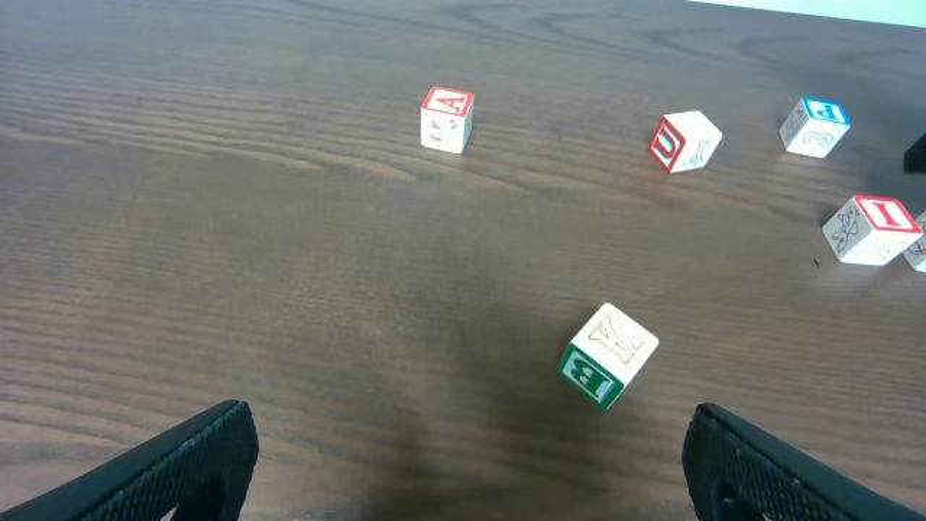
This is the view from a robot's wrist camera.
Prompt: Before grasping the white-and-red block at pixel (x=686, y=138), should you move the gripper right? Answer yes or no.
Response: Yes.

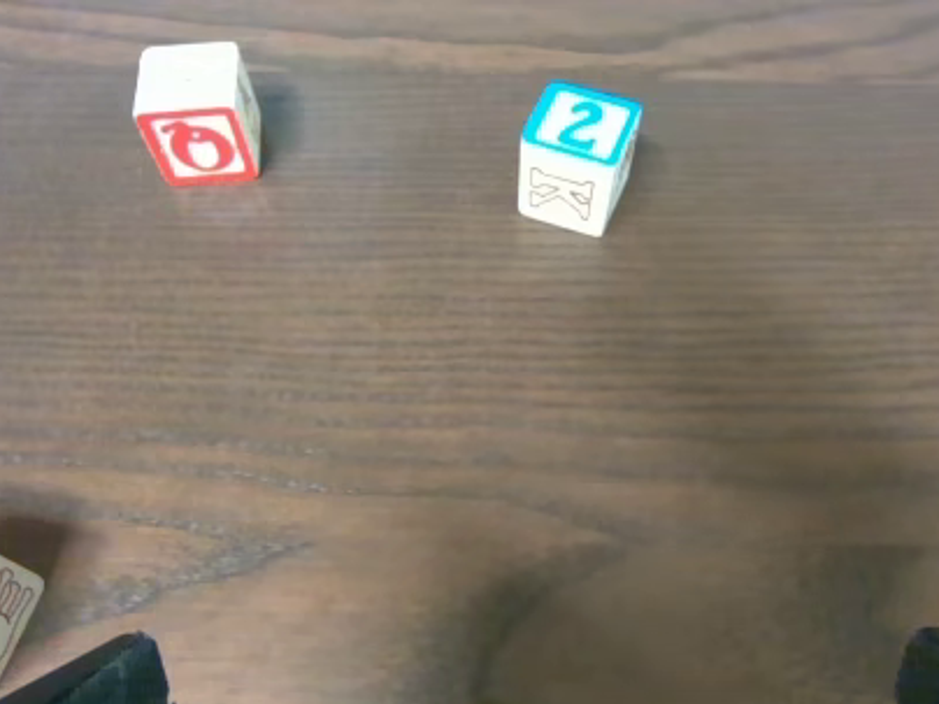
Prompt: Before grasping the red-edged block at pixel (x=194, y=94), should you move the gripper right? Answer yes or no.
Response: No.

